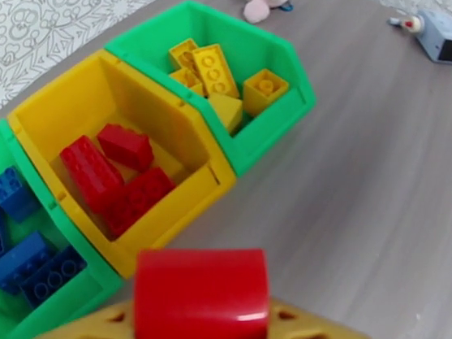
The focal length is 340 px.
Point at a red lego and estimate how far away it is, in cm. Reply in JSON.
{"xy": [201, 303], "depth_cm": 6.8}
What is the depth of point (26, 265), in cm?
24.1
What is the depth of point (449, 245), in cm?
23.9
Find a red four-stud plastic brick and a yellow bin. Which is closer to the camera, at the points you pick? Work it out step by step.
Red four-stud plastic brick: at (100, 181), depth: about 26.5 cm
Yellow bin: at (101, 90), depth: about 34.2 cm
Compare the depths: 26.5 < 34.2
Closer to the camera: red four-stud plastic brick
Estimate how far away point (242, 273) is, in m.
0.073
